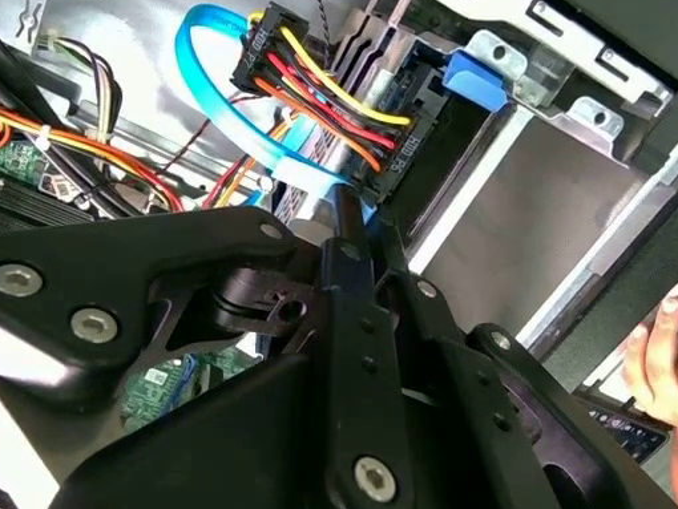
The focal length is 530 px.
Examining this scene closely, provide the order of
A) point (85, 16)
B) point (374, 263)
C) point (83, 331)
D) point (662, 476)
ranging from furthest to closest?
point (662, 476), point (85, 16), point (374, 263), point (83, 331)

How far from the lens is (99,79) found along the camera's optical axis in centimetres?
22.7

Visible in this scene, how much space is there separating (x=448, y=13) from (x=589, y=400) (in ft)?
1.221

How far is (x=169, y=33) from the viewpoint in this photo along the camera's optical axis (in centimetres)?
27.1

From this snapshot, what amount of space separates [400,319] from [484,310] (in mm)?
126

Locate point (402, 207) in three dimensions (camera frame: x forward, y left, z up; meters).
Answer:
(0.162, -0.019, 0.014)

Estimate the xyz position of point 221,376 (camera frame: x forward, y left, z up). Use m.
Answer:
(0.326, 0.074, -0.077)

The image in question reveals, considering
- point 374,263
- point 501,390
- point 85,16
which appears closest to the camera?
point 501,390

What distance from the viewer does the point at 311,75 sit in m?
0.141

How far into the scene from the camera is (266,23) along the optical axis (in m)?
0.139

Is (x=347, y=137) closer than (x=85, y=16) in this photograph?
Yes

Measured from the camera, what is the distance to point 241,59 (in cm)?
14.1

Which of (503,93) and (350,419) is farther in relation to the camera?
(503,93)

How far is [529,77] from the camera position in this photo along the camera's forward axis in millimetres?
145

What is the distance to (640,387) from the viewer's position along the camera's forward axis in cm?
40.2

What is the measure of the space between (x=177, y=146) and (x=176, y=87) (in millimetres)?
34

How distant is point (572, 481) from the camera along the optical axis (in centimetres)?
10.0

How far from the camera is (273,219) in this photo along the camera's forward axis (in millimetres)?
116

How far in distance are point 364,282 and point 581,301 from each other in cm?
8.6

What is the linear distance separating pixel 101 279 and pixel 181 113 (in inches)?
9.32

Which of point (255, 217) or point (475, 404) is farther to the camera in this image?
point (255, 217)

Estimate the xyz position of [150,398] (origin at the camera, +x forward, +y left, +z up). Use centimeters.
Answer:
(36.5, 13.3, -10.1)
